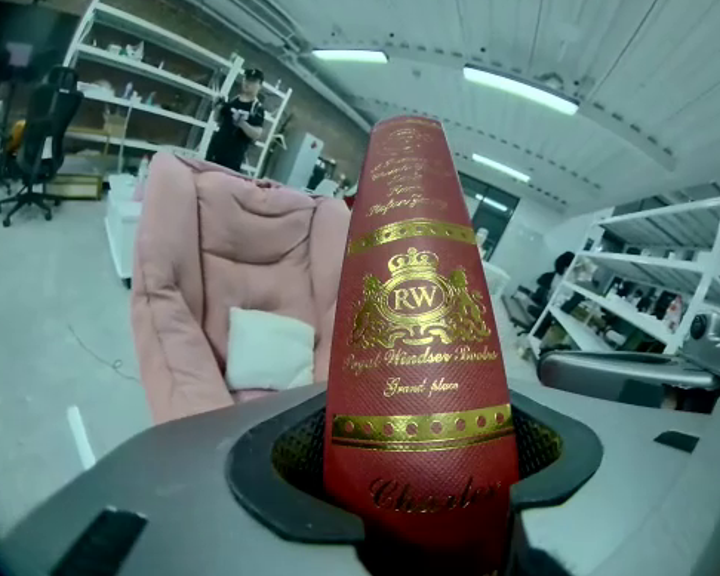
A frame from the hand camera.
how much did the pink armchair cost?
can't tell from the photo

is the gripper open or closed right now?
closed around an object

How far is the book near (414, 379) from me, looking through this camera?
0.2 ft.

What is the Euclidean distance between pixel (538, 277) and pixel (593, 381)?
19.8 ft.

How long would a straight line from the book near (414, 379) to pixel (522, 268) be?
19.8 ft.

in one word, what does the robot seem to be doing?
holding

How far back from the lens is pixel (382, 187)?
0.4 ft.

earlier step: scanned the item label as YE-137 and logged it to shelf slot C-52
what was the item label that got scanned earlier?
the scanned item label was YE-137.

